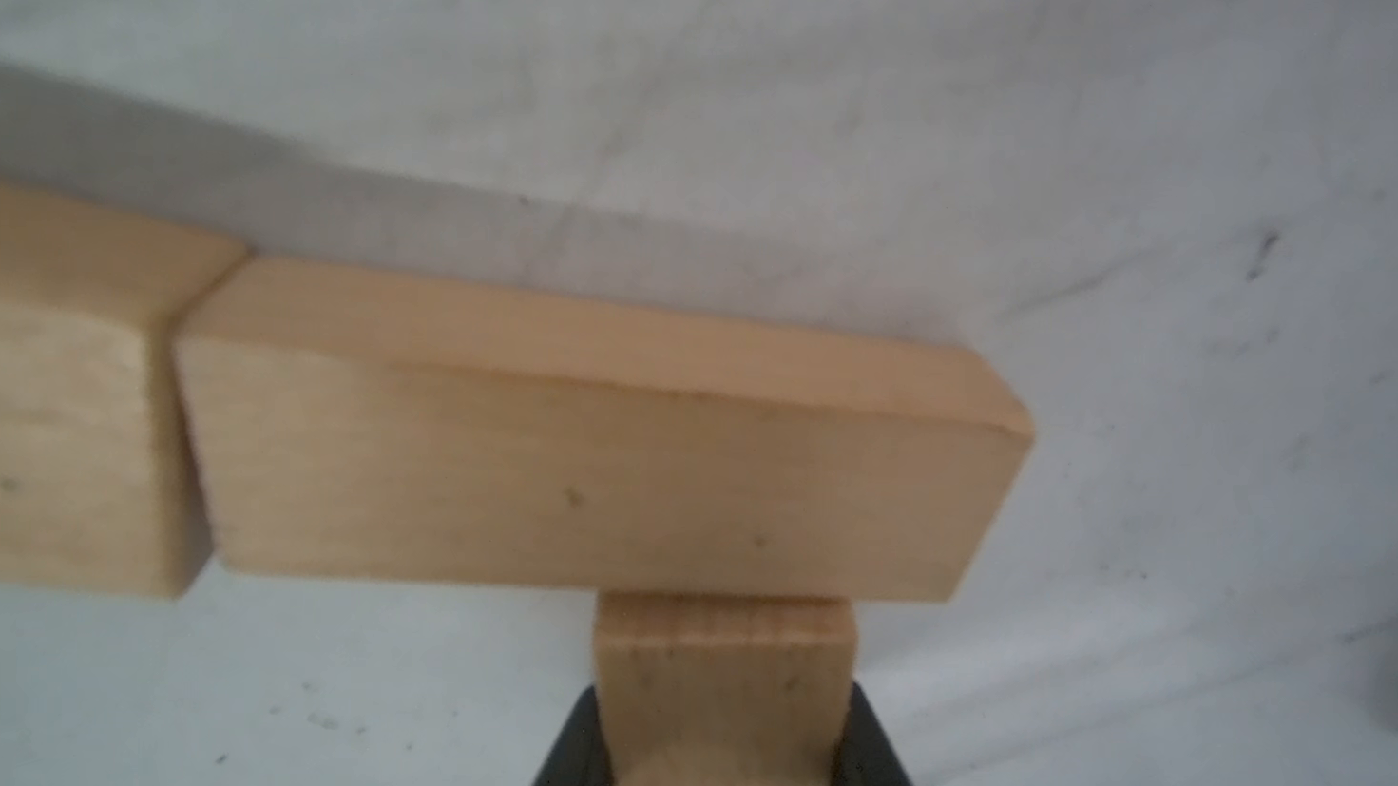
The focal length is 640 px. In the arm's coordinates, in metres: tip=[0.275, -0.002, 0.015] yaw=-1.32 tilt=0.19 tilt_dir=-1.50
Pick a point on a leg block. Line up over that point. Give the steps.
Leg block: pixel (723, 772)
Where the gripper would land: (726, 720)
Offset right in the picture ≈ -0.002 m
Offset up in the picture ≈ 0.011 m, after correcting for the viewing angle (in raw pixels, the point is below the landing spot)
Picture right, in the arm's axes = (cos(yaw), sin(yaw)) = (cos(-1.32), sin(-1.32)) = (0.248, -0.969)
Picture up, in the arm's axes = (-sin(yaw), cos(yaw)) = (0.969, 0.248)
Move = offset right * picture right + offset up * picture up = -0.002 * (0.248, -0.969) + 0.011 * (0.969, 0.248) = (0.010, 0.005) m
Target = tip + move = (0.275, -0.002) + (0.010, 0.005) = (0.285, 0.003) m
Distance to move = sqrt(0.010^2 + 0.005^2) = 0.011 m
Lined up already (within 0.02 m)? 0.011 < 0.02, so yes
